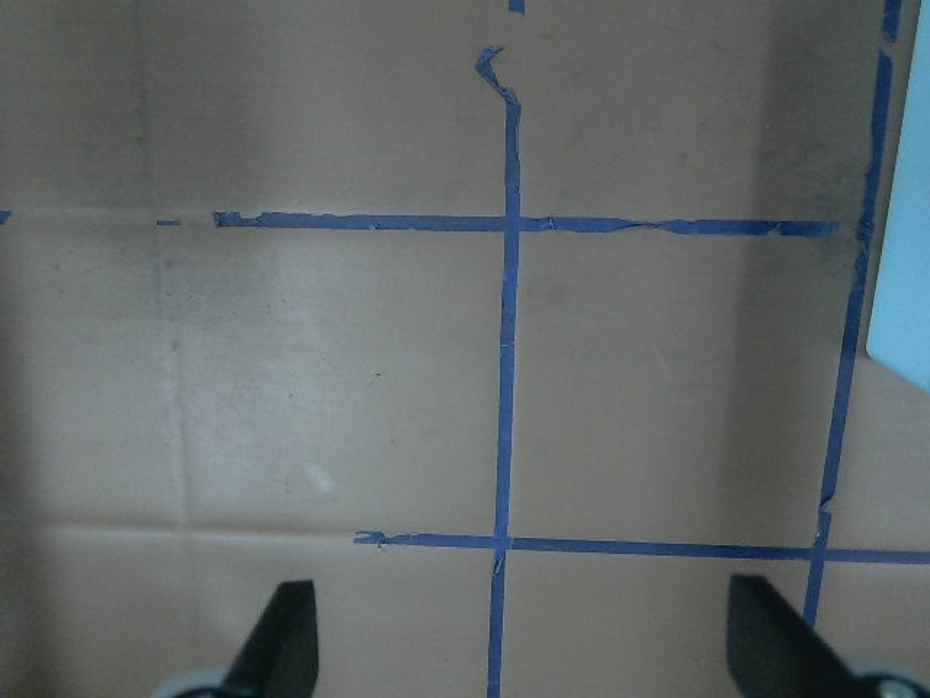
finger alignment to the bin seen at x=901, y=291	26.3 centimeters right, 7.0 centimeters up
axial distance tip to the bin seen at x=901, y=291	27.3 centimeters
